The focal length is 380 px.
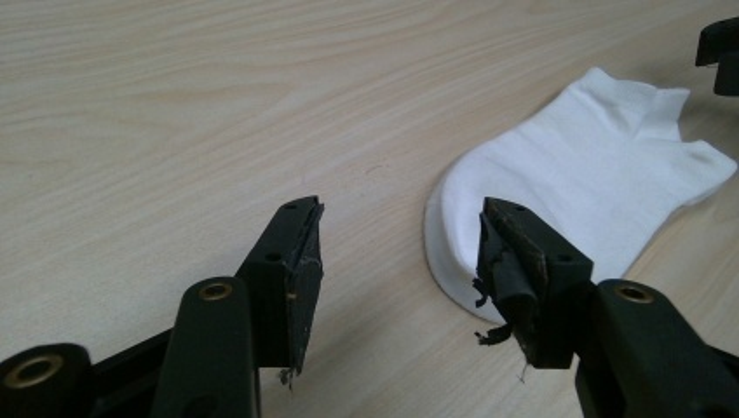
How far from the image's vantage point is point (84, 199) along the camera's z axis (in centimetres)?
13.3

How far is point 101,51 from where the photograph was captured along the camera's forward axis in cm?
16.8

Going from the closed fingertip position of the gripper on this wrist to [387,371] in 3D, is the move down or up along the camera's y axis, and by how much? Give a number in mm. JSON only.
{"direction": "down", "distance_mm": 47}

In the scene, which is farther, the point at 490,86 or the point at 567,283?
the point at 490,86

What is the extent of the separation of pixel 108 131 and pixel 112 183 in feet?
0.08

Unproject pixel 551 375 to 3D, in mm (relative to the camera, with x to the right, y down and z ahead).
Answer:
(67, 61, 138)

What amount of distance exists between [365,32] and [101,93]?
0.450ft

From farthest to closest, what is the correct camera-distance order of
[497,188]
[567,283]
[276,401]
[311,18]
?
[311,18] → [497,188] → [276,401] → [567,283]

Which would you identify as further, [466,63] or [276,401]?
[466,63]

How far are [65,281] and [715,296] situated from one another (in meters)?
0.27

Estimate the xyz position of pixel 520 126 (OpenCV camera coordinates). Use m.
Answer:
(0.079, -0.044, 0.198)

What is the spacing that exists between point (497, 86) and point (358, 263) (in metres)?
0.14

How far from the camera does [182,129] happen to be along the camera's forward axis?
0.514 ft

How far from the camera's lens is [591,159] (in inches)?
7.81

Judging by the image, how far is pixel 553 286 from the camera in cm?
6.1

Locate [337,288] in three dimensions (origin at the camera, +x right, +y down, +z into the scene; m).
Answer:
(-0.012, 0.029, 0.137)

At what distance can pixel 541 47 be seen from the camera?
0.26m

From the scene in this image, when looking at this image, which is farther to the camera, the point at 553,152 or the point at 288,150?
the point at 553,152

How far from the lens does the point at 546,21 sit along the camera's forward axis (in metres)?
0.28

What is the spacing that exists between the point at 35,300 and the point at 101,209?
34 millimetres

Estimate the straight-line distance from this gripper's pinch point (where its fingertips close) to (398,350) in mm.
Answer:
45

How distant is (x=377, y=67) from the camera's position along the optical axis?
0.20 meters

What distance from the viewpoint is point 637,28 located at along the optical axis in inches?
12.10

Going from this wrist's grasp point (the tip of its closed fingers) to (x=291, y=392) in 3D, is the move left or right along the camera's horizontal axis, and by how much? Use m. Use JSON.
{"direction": "left", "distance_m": 0.034}

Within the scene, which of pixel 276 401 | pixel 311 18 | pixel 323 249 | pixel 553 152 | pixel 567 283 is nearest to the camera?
pixel 567 283

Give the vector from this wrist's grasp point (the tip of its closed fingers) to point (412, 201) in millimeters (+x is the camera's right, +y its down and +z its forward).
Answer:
(9, -11, 51)

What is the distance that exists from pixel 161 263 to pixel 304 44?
0.441 feet
